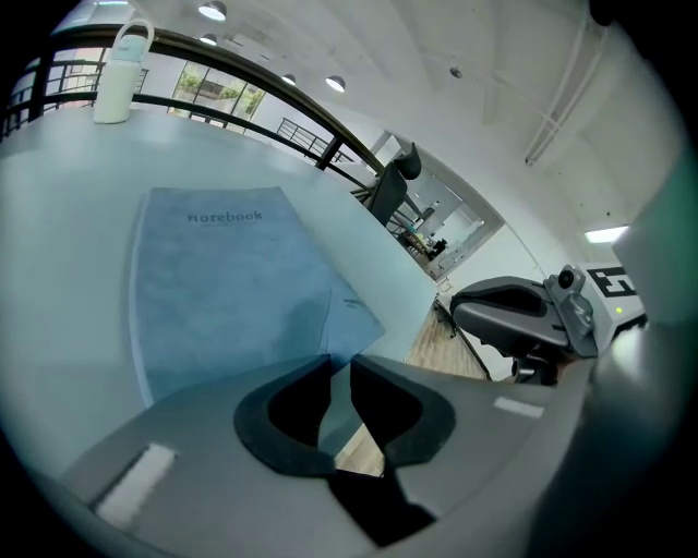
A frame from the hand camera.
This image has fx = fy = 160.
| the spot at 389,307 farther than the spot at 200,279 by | 155 millimetres |
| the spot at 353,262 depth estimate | 267 millimetres |
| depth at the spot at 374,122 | 3431 millimetres |
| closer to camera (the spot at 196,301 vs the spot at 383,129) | the spot at 196,301 |
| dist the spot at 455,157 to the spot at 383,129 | 2030 millimetres |
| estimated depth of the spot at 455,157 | 2647 millimetres |
